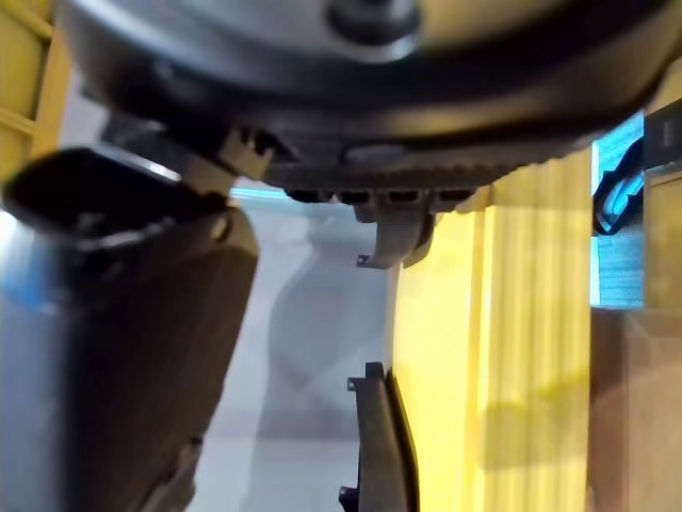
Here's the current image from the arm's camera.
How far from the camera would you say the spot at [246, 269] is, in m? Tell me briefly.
The spot at [246, 269] has a depth from the camera of 0.067 meters.

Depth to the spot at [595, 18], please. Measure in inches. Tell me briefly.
The spot at [595, 18] lies at roughly 1.6 inches from the camera.

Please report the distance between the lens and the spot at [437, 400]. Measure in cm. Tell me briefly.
The z-distance from the camera to the spot at [437, 400] is 16.3 centimeters.

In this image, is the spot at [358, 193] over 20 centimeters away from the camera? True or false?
False

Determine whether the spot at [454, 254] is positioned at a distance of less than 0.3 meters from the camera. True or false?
True

